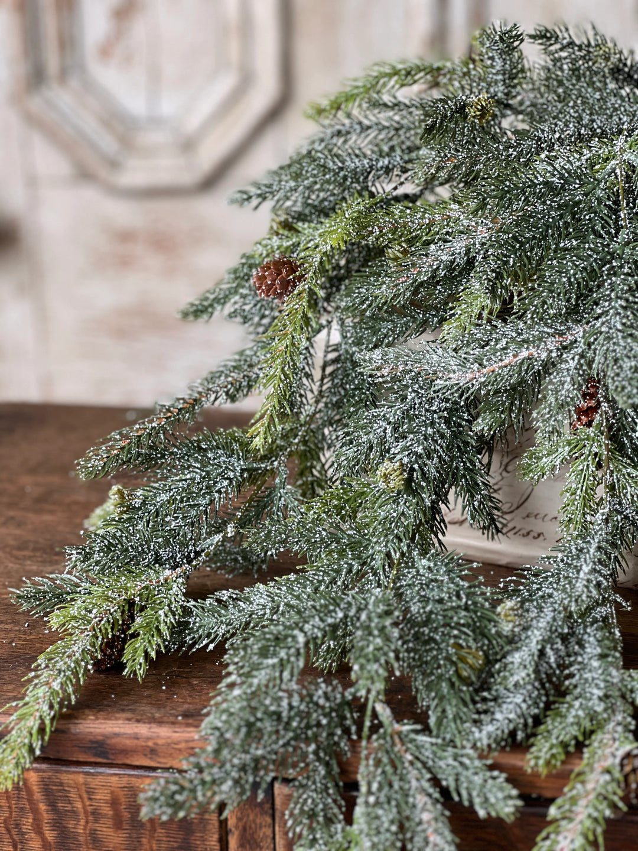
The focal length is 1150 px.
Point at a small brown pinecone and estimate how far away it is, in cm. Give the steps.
Pixel: (115, 644)
Edge pixels: (100, 670), (133, 610)
Apparent span = sqrt((133 - 100)**2 + (670 - 610)**2) = 68 px
Real span ~ 3.6 cm
Distance from the camera = focal length * real span / apparent span = 1150 * 3.6 / 68 = 60.9 cm
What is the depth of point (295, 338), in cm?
64.4
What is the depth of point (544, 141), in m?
0.635
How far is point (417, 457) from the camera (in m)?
0.614
